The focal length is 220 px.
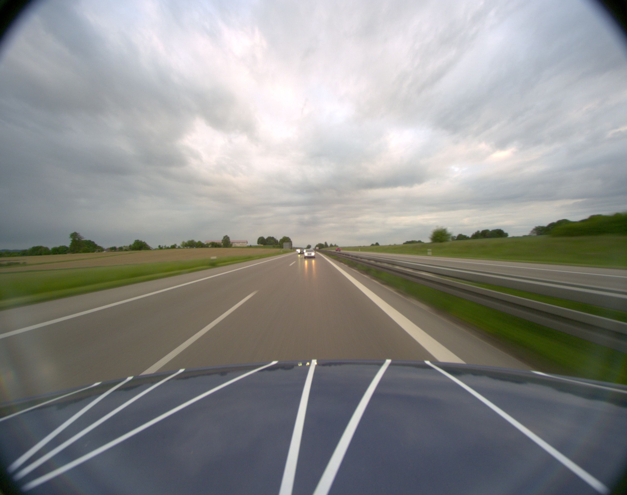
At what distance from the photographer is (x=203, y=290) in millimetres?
9209

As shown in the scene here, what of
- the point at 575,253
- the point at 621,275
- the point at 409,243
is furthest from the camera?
the point at 409,243

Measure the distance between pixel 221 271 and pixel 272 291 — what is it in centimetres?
1086

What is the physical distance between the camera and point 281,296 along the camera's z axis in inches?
302

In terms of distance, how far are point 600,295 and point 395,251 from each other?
47.9 metres

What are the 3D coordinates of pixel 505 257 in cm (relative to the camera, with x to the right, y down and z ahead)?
(2032, 74, 2347)

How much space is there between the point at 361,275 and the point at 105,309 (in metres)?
10.7

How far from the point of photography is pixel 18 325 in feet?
17.5

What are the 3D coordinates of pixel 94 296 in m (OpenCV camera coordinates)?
(-8.72, 1.86, 8.73)

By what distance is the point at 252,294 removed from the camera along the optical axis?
822 centimetres

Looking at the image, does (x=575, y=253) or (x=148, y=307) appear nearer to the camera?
(x=148, y=307)

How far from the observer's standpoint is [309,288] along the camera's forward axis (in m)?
8.88

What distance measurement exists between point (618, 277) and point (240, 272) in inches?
828

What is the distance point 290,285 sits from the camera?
9793mm

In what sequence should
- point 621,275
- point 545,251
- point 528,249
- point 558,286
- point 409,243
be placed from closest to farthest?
point 558,286 < point 621,275 < point 545,251 < point 528,249 < point 409,243

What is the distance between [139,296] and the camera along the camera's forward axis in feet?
28.0

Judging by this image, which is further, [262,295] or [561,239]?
[561,239]

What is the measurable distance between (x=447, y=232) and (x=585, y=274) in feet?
141

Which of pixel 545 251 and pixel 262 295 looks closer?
pixel 262 295

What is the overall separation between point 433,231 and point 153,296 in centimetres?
5913

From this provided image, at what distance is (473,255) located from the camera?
2839cm

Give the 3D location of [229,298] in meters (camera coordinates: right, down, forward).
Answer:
(-2.91, 1.67, 7.56)

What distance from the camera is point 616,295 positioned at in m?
7.69
